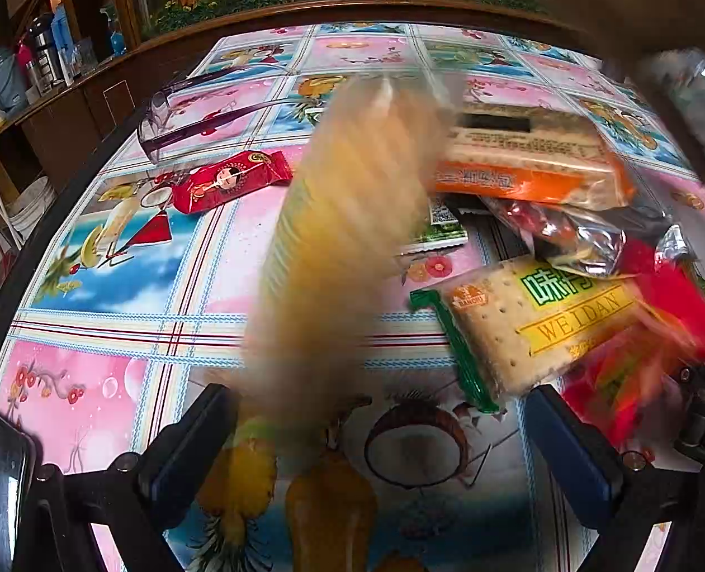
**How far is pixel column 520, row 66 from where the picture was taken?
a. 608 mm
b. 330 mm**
b

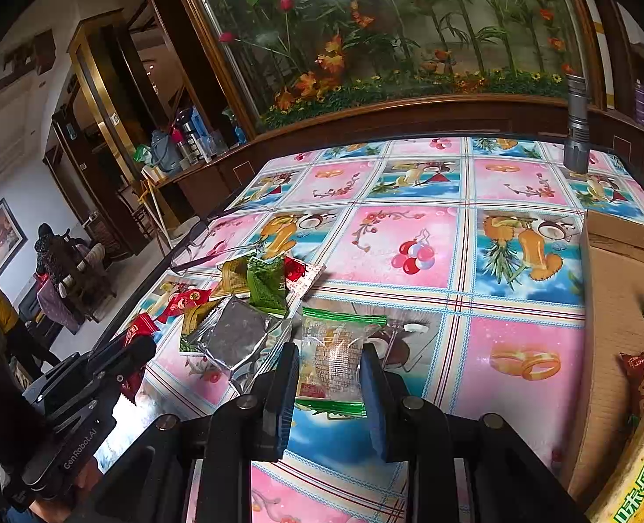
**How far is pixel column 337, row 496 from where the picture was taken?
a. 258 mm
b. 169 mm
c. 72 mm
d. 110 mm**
d

